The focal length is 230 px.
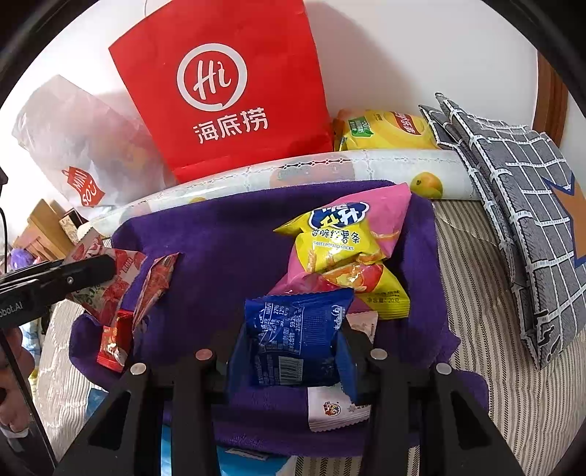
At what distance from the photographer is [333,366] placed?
0.315ft

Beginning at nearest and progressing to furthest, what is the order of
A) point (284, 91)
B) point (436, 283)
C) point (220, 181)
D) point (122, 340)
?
point (436, 283), point (122, 340), point (284, 91), point (220, 181)

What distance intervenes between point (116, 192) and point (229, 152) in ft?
0.639

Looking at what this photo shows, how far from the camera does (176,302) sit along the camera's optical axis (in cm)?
19.3

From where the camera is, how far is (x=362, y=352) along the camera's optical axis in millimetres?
79

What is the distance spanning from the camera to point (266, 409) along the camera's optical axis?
12.5 cm

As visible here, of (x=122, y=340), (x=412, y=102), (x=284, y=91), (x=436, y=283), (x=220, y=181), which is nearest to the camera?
(x=436, y=283)

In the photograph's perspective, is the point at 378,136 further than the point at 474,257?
Yes

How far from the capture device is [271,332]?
98mm

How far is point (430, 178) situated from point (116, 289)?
0.936 ft

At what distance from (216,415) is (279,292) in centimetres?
10.4

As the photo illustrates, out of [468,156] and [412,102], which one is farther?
[412,102]

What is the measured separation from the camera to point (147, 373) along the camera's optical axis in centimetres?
6.2

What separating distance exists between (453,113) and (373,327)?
229 mm

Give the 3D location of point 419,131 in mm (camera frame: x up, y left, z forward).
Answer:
(163, -172, 229)

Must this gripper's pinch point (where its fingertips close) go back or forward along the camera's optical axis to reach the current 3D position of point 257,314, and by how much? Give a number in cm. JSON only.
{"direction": "back", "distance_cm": 2.9}

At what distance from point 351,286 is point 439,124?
0.272 meters

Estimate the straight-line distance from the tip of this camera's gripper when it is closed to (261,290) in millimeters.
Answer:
57

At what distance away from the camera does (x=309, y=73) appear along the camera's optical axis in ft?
0.533

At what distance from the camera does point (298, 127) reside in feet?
0.700

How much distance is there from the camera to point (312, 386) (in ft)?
0.330

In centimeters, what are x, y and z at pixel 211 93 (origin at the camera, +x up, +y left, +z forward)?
(17.3, 8.3, 18.6)

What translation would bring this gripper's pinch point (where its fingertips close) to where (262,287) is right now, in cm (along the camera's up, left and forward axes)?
(1.0, 2.3, 5.3)

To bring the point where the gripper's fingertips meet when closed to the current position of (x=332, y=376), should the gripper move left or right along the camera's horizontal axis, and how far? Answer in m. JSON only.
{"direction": "right", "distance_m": 0.020}

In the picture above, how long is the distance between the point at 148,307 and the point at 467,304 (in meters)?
0.267

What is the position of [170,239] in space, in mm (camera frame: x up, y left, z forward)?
(18, 144, 247)

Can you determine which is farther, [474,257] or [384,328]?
[474,257]
